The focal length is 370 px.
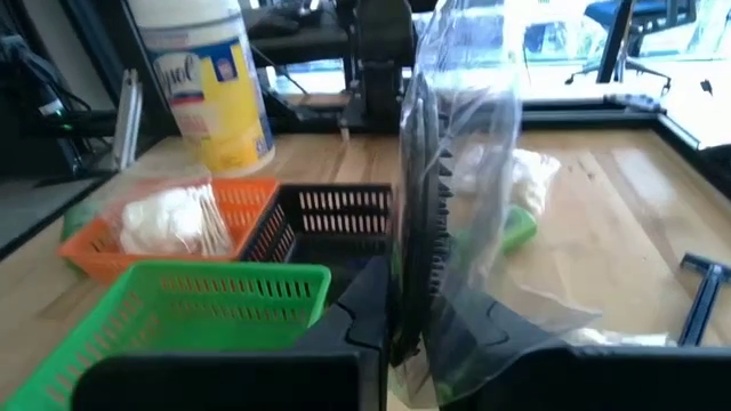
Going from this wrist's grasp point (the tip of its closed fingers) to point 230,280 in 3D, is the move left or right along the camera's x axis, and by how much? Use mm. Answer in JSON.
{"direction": "left", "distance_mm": 113}

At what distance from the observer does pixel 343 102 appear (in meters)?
0.64

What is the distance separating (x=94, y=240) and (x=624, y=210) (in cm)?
48.9

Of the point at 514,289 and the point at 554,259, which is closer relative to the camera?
the point at 514,289

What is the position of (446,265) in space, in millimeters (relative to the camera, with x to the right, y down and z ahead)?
(14, 12, 71)

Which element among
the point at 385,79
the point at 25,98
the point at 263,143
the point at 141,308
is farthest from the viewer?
the point at 25,98

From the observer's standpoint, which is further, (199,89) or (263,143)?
(263,143)

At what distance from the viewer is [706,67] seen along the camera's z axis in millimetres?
2711

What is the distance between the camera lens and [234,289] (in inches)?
10.55

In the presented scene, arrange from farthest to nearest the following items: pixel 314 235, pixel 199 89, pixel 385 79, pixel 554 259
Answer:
pixel 385 79, pixel 199 89, pixel 314 235, pixel 554 259

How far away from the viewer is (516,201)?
0.37 metres

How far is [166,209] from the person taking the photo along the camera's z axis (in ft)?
1.05

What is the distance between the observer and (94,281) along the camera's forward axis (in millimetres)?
339

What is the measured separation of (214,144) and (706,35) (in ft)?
12.09

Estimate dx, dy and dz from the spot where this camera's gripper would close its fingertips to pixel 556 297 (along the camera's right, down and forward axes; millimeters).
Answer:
(131, 53, 172)

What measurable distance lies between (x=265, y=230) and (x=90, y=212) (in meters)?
0.22

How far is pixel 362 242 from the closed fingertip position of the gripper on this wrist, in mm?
245

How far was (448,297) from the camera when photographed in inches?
2.96

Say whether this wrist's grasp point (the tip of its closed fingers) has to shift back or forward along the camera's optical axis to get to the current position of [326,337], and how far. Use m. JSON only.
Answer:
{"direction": "back", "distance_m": 0.049}

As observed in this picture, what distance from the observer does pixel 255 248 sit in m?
0.29

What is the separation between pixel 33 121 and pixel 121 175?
0.923 feet

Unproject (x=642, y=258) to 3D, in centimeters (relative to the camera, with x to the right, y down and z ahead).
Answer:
(22.7, 4.6, 30.8)

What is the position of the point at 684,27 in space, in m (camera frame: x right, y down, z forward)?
(2.174, -1.234, 2.547)

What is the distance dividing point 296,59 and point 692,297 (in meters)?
0.91

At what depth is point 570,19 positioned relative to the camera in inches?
111.69

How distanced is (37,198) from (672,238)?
113.23 inches

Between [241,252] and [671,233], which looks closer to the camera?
[241,252]
